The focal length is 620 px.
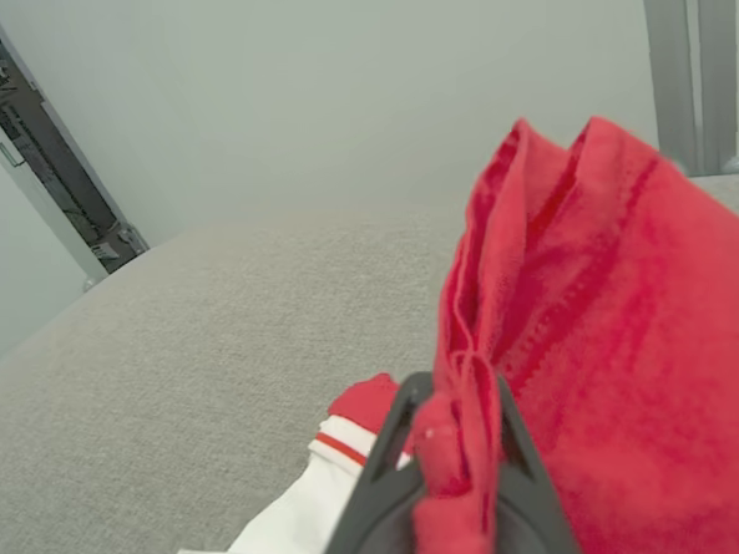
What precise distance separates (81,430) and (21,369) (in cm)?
15.8

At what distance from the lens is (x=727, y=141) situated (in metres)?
0.620

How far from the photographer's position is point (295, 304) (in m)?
0.395

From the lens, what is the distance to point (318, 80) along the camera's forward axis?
2.744 feet

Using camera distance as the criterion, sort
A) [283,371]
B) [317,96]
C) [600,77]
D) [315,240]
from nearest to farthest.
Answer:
[283,371], [315,240], [600,77], [317,96]

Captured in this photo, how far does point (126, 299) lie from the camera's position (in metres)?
0.530

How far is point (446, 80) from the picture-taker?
2.433 ft

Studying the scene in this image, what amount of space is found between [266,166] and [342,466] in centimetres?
79.6

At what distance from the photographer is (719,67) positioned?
0.587m

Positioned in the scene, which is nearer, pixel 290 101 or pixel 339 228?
pixel 339 228

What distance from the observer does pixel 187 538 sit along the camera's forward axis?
260 millimetres

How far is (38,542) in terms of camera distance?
301mm

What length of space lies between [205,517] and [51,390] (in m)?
0.223

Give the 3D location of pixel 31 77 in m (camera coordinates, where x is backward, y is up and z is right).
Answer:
(-1.091, 0.325, -0.552)

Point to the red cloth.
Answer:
(692,453)

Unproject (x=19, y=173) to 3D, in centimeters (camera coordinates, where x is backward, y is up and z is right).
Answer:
(-92.6, 14.3, -49.1)

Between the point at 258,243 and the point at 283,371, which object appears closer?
the point at 283,371

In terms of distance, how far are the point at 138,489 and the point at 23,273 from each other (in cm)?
75.4
